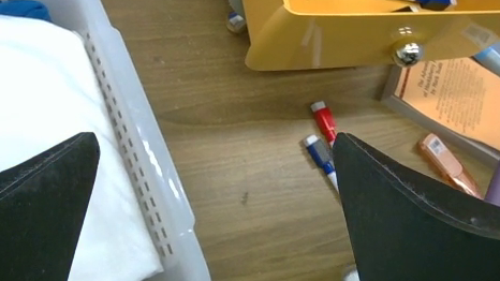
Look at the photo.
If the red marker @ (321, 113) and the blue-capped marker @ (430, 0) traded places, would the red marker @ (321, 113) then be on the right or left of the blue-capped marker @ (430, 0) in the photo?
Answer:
Right
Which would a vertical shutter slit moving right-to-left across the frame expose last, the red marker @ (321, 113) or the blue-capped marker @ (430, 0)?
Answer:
The red marker
